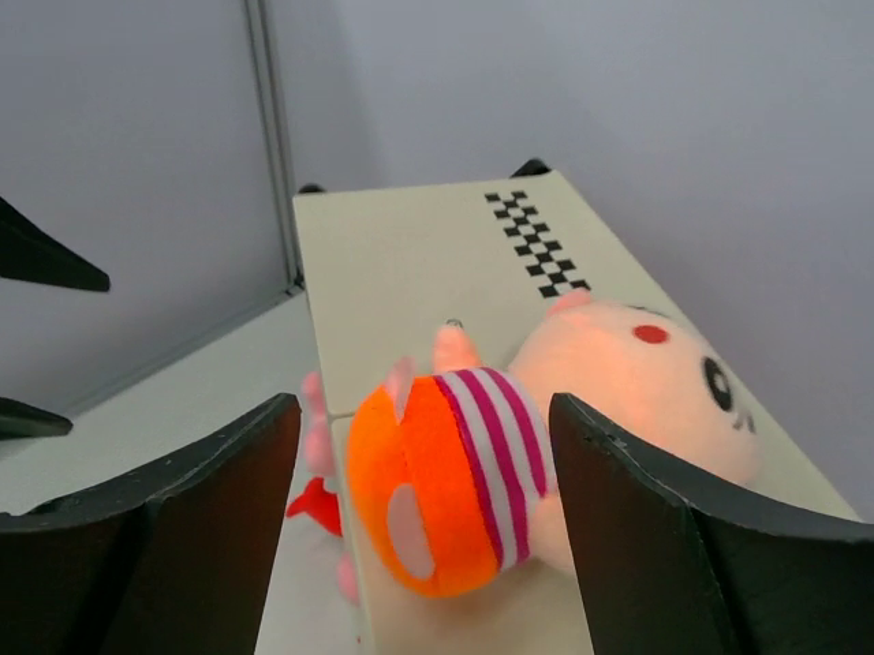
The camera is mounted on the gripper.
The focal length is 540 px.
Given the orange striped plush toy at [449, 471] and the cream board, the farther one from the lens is the cream board.
